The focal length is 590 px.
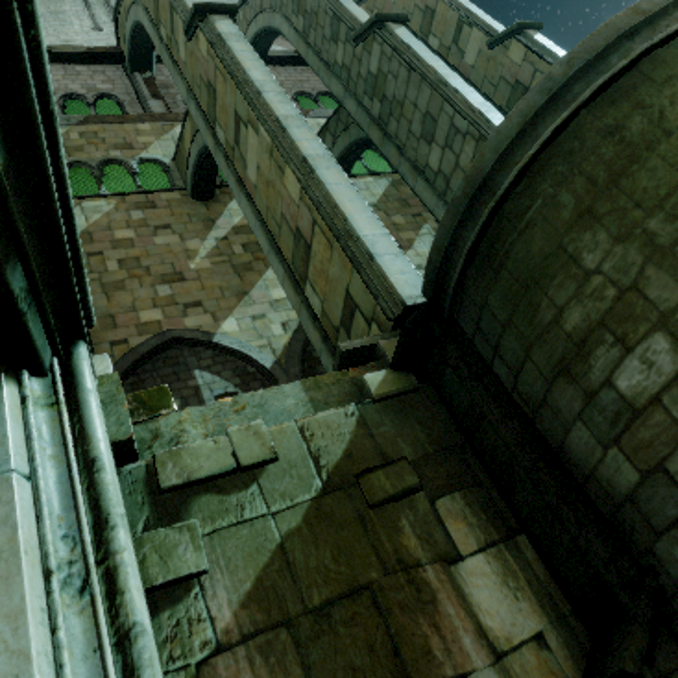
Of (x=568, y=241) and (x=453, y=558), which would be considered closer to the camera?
(x=568, y=241)

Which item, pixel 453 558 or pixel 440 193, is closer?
pixel 453 558

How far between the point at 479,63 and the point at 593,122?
14313mm

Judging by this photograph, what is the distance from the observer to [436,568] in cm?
528

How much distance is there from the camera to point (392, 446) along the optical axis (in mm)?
6128

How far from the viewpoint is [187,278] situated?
15207 millimetres

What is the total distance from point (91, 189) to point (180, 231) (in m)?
6.59

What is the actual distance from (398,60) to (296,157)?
234 inches

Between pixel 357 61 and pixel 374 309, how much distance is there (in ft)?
33.8

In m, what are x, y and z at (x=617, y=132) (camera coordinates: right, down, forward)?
(2.39, -1.77, 4.84)

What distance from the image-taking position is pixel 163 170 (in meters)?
18.4

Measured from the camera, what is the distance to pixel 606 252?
4.72m

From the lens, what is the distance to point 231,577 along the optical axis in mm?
5017

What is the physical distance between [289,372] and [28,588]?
12.1 m

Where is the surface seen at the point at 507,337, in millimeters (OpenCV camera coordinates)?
(1691, -21, 5764)

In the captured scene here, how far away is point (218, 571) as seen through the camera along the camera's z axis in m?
5.04

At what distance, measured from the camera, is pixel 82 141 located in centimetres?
1868

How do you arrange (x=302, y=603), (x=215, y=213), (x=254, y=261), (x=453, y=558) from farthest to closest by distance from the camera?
(x=215, y=213) → (x=254, y=261) → (x=453, y=558) → (x=302, y=603)

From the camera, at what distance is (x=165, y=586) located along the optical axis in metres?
4.86

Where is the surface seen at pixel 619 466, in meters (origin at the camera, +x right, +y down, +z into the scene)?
(2.33, 1.05, 4.70)

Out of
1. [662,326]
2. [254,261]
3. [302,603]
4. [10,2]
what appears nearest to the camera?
[10,2]

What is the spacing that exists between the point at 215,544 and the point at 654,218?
4.53 meters

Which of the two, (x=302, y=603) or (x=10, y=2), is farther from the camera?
(x=302, y=603)
